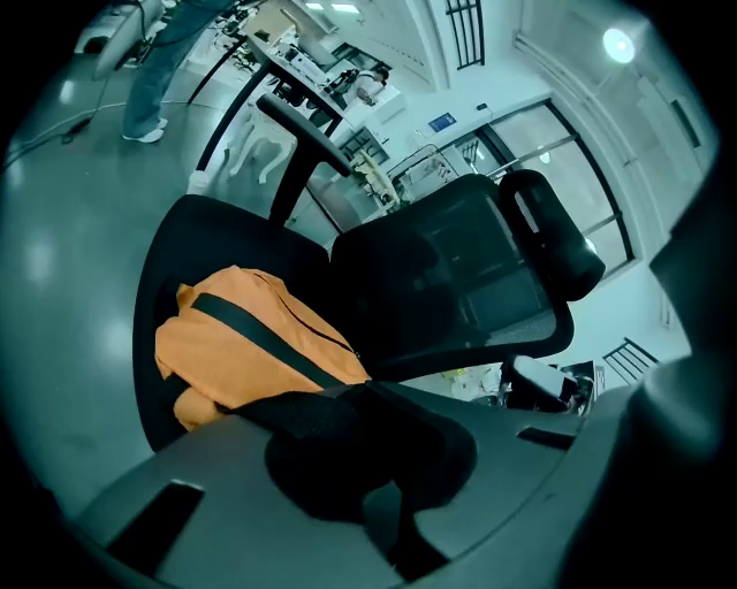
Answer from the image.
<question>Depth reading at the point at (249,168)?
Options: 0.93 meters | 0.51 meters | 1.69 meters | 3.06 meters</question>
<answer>0.93 meters</answer>
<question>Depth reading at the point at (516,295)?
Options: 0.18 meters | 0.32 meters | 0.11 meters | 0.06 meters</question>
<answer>0.32 meters</answer>
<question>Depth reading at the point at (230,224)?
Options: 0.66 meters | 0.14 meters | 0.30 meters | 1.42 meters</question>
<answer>0.30 meters</answer>
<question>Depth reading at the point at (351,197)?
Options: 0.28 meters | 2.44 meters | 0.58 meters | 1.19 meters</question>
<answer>2.44 meters</answer>
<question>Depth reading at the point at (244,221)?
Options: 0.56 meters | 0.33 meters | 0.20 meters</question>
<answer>0.33 meters</answer>
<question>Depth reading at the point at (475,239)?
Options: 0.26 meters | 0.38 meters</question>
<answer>0.38 meters</answer>
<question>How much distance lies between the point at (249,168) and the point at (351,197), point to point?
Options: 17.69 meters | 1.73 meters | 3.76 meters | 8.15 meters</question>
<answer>1.73 meters</answer>
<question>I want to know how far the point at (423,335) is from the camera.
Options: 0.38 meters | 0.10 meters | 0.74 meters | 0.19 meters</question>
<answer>0.38 meters</answer>
